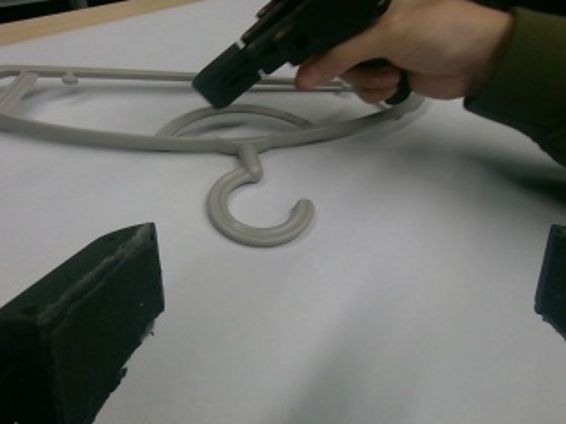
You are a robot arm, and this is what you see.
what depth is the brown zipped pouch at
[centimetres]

I can't answer that: there isn't a brown zipped pouch in the photo.

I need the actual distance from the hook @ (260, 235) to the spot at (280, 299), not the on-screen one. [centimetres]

The segment joining the hook @ (260, 235) and the spot at (280, 299) has a length of 4.3 centimetres.

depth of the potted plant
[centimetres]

I can't spot any potted plant.

